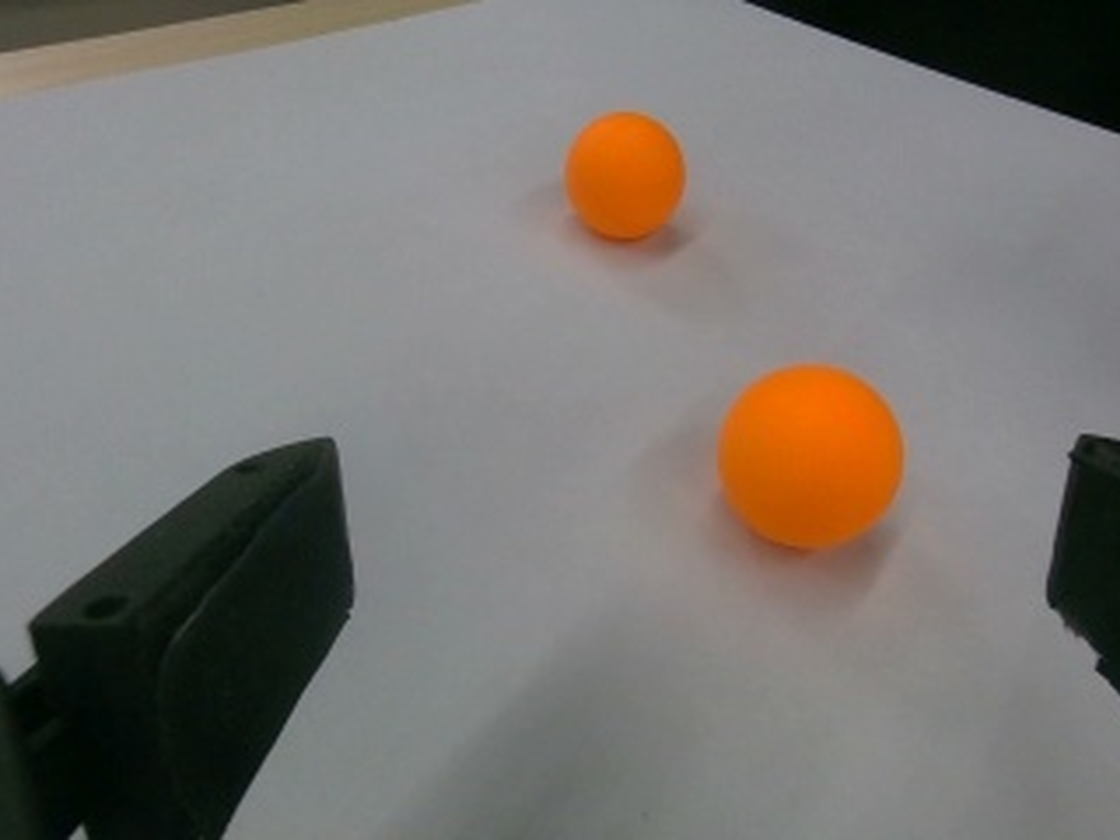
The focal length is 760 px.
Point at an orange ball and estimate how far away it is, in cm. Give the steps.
Location: (813, 435)
Opposite edges: (745, 521), (874, 392)
Apparent size = √((874 − 745)² + (521 − 392)²) = 182 px
True size ≈ 3.8 cm
Distance from the camera = focal length × true size / apparent size = 760 × 3.8 / 182 = 15.9 cm
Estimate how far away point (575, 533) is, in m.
0.172
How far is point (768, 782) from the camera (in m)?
0.138
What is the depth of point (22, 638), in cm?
14.1
